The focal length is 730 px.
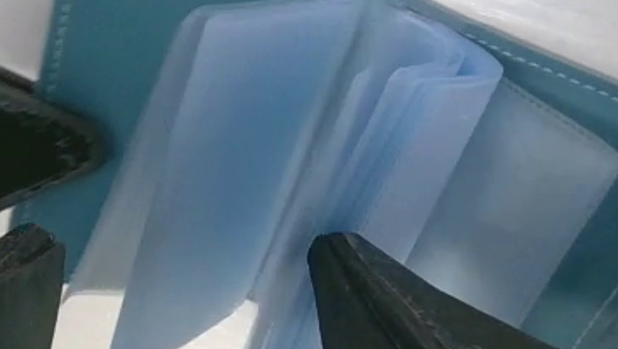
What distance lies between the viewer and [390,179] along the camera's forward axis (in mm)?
159

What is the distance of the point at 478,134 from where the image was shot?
18.6 cm

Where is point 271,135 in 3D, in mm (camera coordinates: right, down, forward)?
(-10, -10, 183)

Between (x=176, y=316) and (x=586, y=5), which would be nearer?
(x=586, y=5)

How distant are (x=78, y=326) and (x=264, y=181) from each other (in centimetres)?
12.1

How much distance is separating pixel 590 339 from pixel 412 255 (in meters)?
0.046

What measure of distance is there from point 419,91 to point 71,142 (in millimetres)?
85

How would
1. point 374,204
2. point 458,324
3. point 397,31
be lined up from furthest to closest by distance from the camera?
point 397,31, point 374,204, point 458,324

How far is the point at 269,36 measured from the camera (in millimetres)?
167

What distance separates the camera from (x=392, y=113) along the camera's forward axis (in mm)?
157

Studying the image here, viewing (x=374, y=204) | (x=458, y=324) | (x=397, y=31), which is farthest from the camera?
(x=397, y=31)

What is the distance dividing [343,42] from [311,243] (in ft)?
0.183

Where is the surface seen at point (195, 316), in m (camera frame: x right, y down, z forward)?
(-0.031, 0.038, 0.197)

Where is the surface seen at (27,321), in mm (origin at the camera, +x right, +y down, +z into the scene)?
(-48, 25, 119)

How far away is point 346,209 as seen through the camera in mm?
157

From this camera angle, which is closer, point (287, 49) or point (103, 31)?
point (287, 49)

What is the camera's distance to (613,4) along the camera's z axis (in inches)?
6.55

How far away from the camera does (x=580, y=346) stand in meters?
0.193

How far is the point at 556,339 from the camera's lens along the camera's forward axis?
0.638 ft

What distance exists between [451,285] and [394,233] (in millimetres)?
35

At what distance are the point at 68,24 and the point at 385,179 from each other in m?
0.119

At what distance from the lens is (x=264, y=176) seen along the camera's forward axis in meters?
0.189
